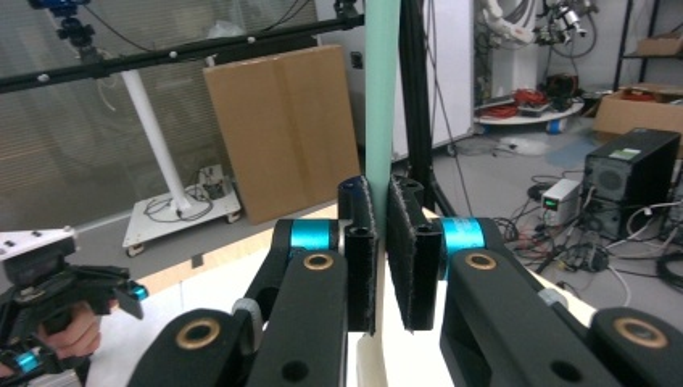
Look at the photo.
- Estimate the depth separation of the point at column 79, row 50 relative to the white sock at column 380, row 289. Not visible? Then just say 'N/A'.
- N/A
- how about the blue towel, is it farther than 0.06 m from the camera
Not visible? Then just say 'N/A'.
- N/A
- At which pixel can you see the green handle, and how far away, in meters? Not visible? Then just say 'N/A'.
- column 380, row 89, 0.09 m
